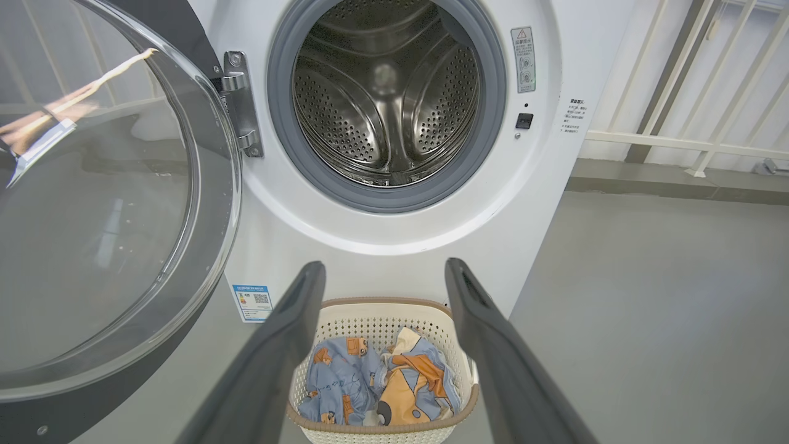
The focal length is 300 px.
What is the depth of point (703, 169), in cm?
130.0
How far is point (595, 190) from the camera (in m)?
1.307
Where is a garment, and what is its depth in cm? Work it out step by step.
Position in the image: (346, 370)
Edge pixels: (307, 372), (383, 390)
Apparent size = sqrt((383 - 307)^2 + (390 - 372)^2) = 78 px
Actual size ≈ 12.5 cm
Distance = focal length * actual size / apparent size = 300 * 12.5 / 78 = 48.1 cm
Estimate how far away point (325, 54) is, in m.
0.633
